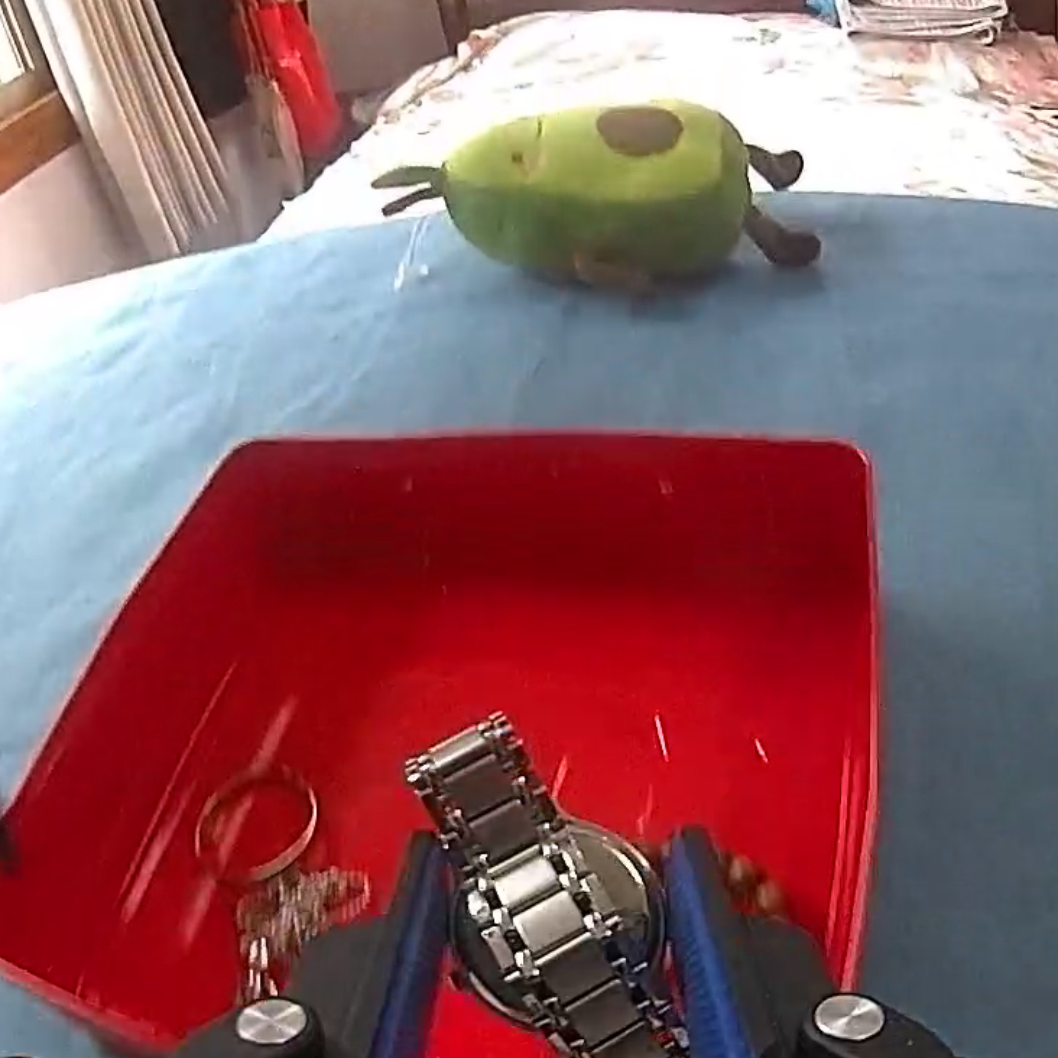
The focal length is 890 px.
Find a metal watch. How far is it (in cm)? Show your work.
Pixel: (560, 908)
Endpoints: (460, 960), (645, 859)
Size in the image = √((645 − 460)² + (960 − 859)²) = 211 px
True size ≈ 2.8 cm
Depth = focal length × true size ÷ size in the image = 890 × 2.8 ÷ 211 = 11.8 cm
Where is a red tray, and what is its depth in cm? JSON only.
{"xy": [665, 609], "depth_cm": 33.6}
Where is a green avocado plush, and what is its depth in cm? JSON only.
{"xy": [632, 197], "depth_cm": 44.6}
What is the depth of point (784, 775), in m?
0.281
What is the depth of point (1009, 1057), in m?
0.205
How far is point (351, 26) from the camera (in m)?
2.307
